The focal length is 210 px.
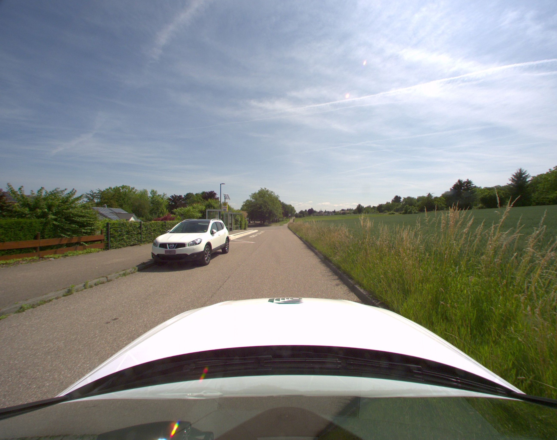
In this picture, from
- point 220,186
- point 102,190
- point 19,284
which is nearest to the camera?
point 19,284

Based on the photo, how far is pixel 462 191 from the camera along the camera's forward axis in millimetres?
74927

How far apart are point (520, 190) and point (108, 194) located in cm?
11881

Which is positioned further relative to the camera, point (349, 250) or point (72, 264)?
point (72, 264)

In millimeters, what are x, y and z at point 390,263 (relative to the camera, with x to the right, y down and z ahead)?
(2062, 846, 3958)

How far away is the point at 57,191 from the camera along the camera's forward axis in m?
8.02

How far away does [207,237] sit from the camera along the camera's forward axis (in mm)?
7490

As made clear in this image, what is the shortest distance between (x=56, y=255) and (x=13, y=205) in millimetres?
2312

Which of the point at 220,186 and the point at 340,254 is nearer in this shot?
the point at 340,254

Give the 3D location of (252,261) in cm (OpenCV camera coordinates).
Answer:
(-115, 160, 796)

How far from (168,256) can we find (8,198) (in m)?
6.73

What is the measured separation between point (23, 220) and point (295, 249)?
33.6ft

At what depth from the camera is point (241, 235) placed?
2280 centimetres

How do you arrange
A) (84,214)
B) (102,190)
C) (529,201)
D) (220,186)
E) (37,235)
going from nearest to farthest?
(37,235), (84,214), (220,186), (529,201), (102,190)

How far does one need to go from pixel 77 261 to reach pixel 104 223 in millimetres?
3571

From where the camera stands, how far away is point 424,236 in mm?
5992

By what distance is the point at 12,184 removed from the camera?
7.24m

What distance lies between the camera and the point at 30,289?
4.34m

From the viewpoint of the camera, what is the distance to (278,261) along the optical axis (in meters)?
7.82

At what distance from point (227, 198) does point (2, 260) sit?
528 inches

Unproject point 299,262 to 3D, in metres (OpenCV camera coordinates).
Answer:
(0.63, 1.56, 7.57)

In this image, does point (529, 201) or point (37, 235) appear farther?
point (529, 201)

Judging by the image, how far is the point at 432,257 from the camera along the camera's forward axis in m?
3.33
